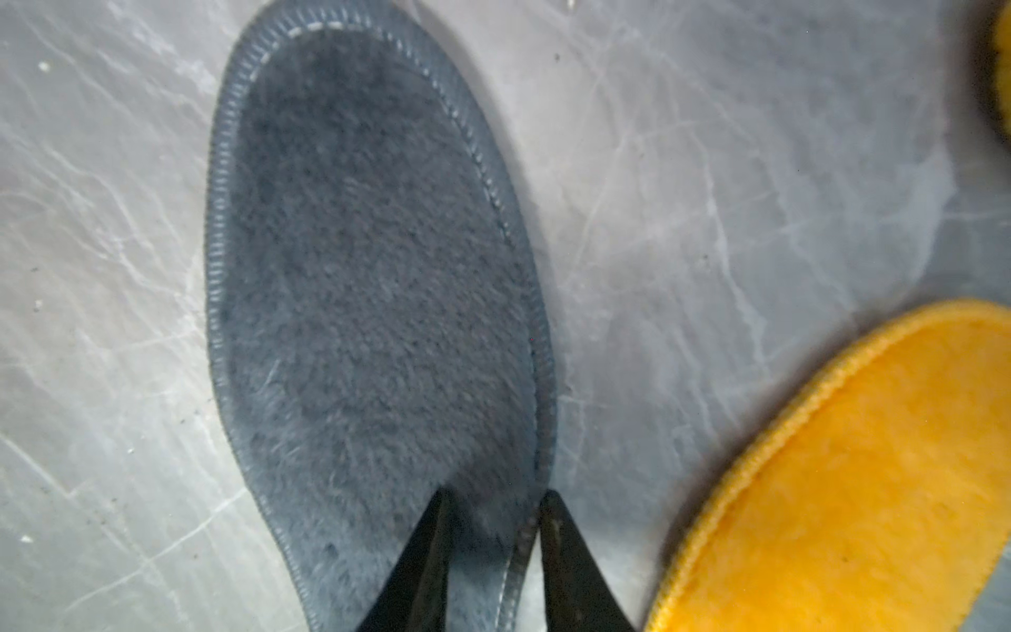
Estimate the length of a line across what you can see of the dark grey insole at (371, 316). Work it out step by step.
True size ≈ 8.4 cm
Endpoints: (207, 321), (545, 311)
Apparent size = √((545 − 207)² + (321 − 311)²) = 338 px
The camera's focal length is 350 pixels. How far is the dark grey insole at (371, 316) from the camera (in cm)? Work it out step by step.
Distance from the camera = focal length × true size ÷ apparent size = 350 × 8.4 ÷ 338 = 8.7 cm
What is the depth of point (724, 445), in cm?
9.6
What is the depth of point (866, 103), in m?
0.08
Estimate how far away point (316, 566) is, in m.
0.10
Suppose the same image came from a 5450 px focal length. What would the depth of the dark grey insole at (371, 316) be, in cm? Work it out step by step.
Distance from the camera = focal length × true size ÷ apparent size = 5450 × 8.4 ÷ 338 = 135.4 cm
